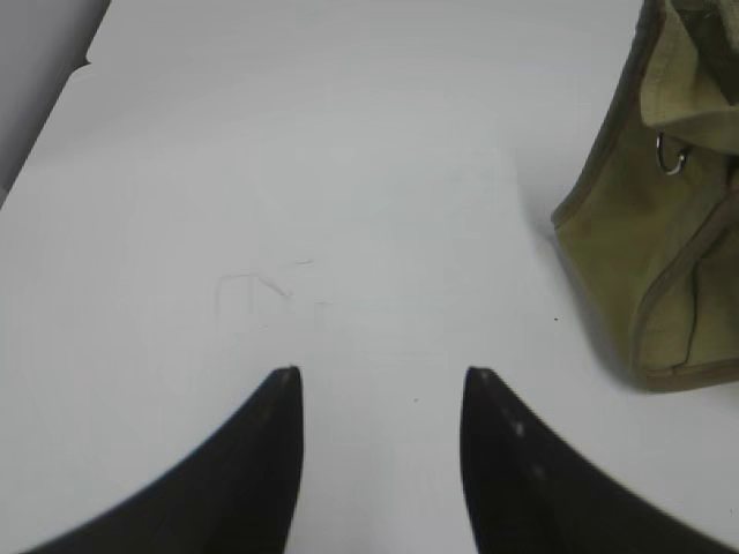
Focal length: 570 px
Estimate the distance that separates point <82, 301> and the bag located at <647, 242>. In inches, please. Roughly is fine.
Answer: I'd say 16in.
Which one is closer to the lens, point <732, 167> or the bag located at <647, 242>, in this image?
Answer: Point <732, 167> is nearer.
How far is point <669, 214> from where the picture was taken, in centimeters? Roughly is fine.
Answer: Roughly 35cm from the viewpoint.
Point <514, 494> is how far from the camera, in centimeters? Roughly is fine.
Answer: The camera is 8cm from point <514, 494>.
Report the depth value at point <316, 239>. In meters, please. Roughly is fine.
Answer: It's 0.48m away.
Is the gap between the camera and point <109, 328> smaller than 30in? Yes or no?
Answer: yes
